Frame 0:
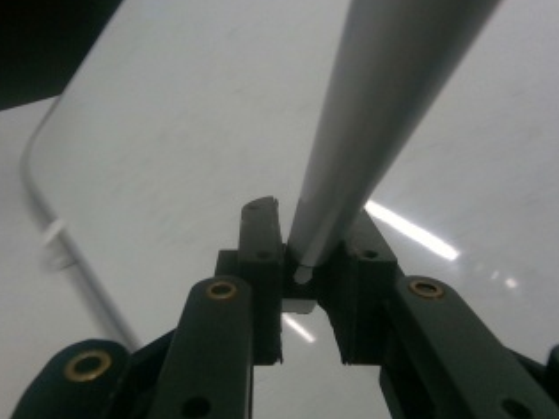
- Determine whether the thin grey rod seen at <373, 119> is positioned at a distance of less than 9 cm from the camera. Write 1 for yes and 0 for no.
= 1
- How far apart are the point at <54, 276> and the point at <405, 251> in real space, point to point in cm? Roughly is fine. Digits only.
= 25
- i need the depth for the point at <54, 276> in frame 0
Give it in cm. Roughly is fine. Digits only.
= 28
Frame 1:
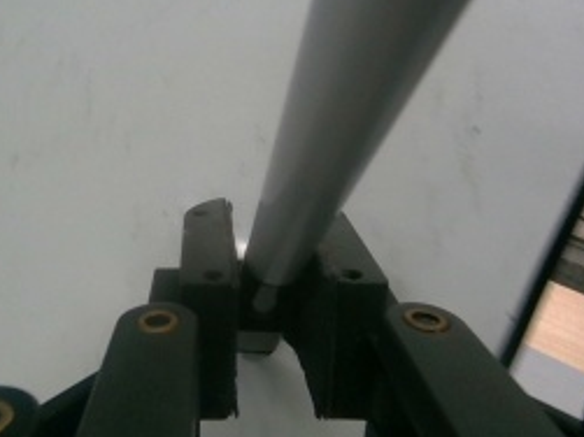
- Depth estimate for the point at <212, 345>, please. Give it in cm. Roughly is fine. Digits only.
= 8
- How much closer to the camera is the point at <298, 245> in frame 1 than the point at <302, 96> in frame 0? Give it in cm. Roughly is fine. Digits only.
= 13
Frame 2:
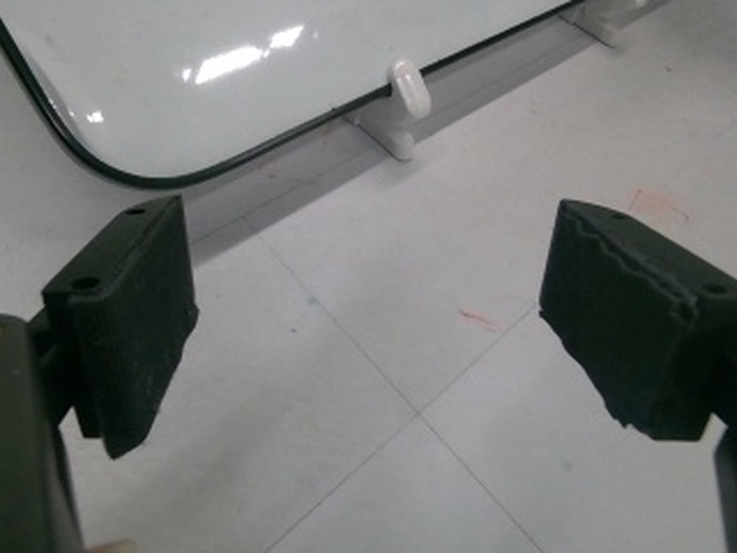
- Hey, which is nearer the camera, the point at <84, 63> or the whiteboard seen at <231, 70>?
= point at <84, 63>
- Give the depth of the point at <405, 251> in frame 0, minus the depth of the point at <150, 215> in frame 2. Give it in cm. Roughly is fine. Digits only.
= 6
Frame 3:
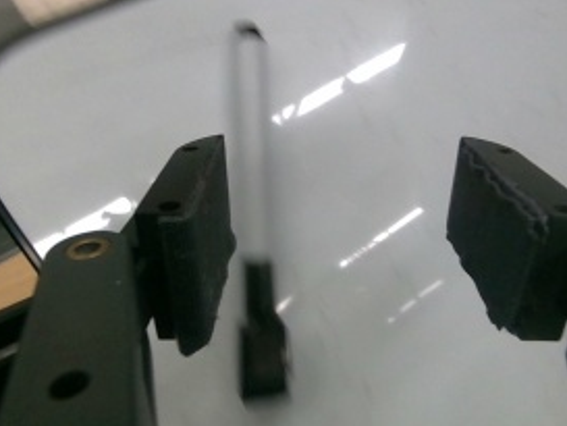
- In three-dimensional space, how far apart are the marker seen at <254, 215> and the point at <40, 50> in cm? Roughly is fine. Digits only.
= 8
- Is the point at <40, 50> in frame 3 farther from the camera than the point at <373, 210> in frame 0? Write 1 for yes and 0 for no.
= 0
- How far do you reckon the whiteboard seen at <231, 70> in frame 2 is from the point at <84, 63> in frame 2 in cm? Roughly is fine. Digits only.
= 4
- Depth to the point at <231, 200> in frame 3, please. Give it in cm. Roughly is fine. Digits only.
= 15
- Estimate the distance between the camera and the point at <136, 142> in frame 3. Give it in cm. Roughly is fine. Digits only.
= 14
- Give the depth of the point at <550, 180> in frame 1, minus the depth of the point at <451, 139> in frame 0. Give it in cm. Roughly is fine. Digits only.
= -4
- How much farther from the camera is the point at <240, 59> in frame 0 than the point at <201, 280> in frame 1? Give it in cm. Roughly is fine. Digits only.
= 16
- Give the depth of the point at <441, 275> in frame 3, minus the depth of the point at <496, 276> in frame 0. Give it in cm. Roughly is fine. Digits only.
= 4
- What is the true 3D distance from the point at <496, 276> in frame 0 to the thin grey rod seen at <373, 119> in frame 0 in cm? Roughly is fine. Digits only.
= 11
